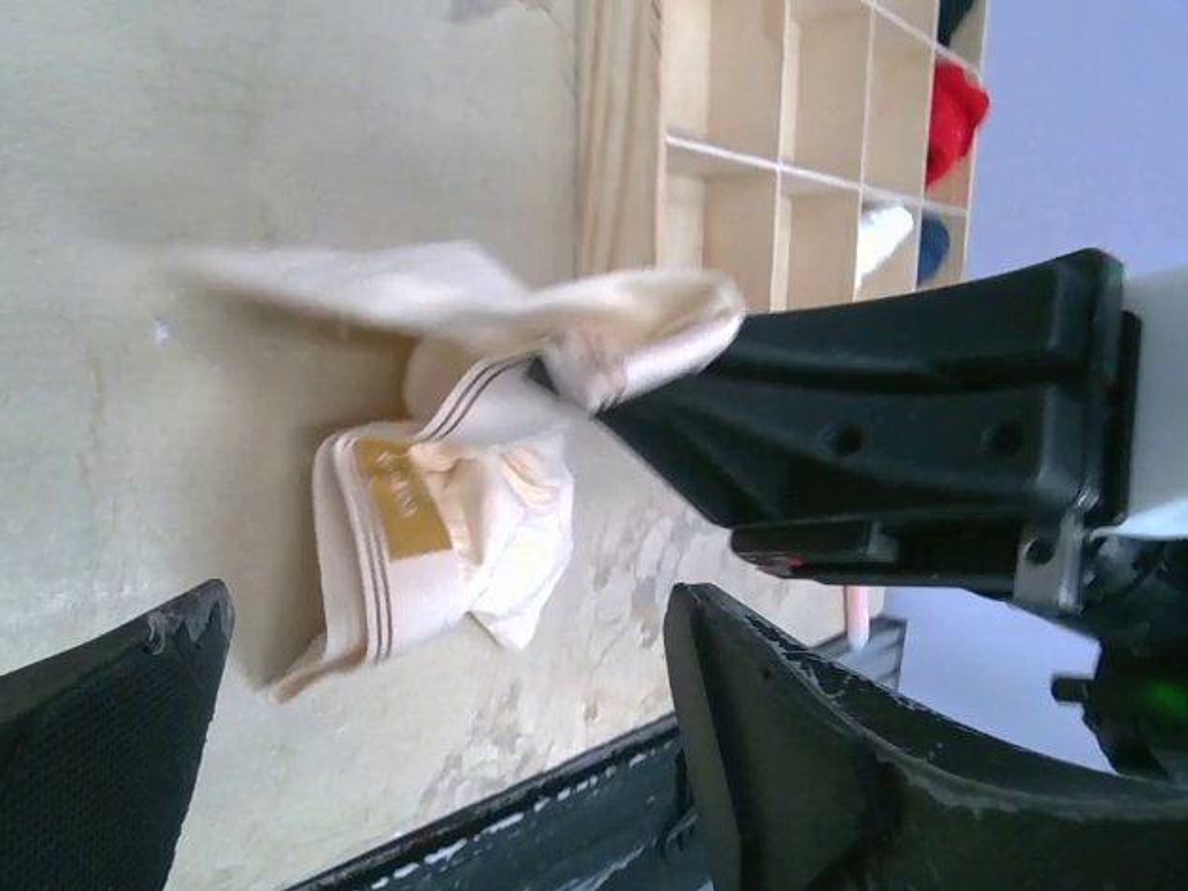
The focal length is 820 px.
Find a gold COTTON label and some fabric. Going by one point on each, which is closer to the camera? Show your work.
Gold COTTON label: at (409, 515), depth: about 28.1 cm
Fabric: at (960, 104), depth: about 62.0 cm
Comparison: 28.1 < 62.0
Answer: gold COTTON label
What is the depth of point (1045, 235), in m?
0.700
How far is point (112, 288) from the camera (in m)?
0.257
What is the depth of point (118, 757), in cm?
10.4
